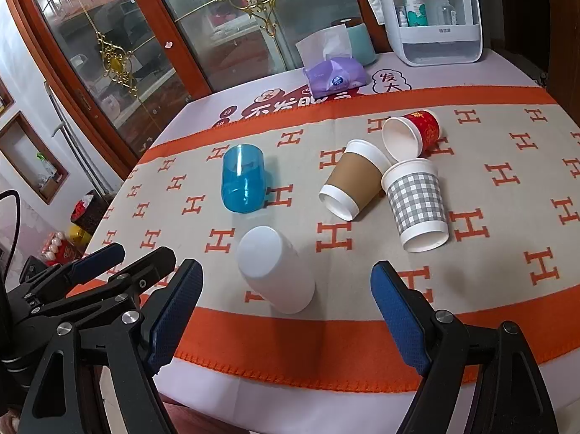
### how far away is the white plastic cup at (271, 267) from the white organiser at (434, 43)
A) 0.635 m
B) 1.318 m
A)

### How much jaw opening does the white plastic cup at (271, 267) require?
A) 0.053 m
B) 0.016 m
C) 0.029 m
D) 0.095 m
A)

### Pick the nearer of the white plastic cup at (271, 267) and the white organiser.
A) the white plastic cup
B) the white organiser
A)

